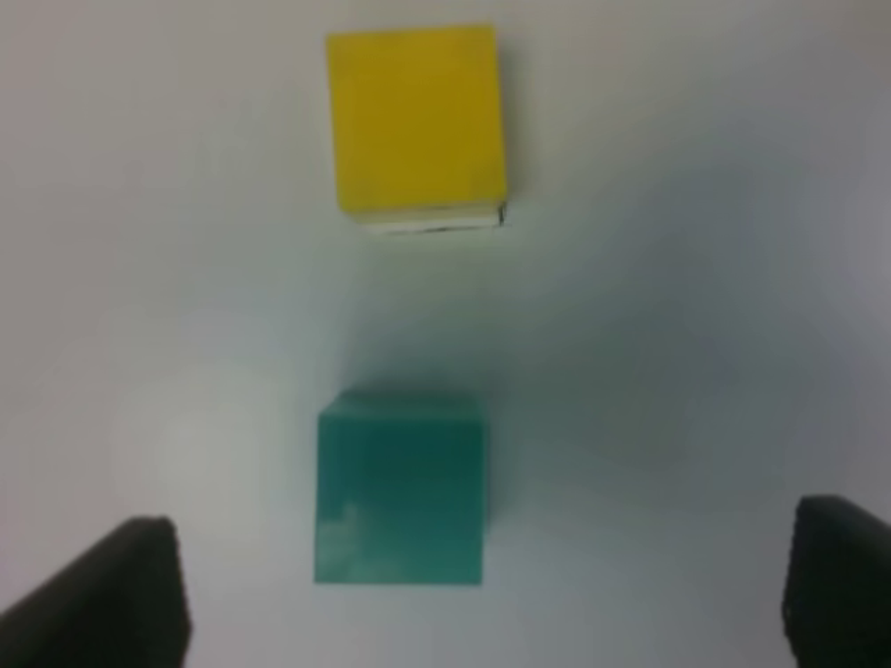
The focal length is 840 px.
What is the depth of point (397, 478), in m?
0.193
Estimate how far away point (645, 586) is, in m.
0.231
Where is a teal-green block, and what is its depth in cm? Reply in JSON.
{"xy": [398, 486], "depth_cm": 19.3}
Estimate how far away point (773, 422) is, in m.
0.232
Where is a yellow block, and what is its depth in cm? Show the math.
Pixel: (415, 123)
Edges: (331, 135), (503, 124)
Size in the image = √((503 − 331)² + (135 − 124)²) = 172 px
Physical size ≈ 4.0 cm
Distance = focal length × physical size ÷ size in the image = 840 × 4.0 ÷ 172 = 19.5 cm
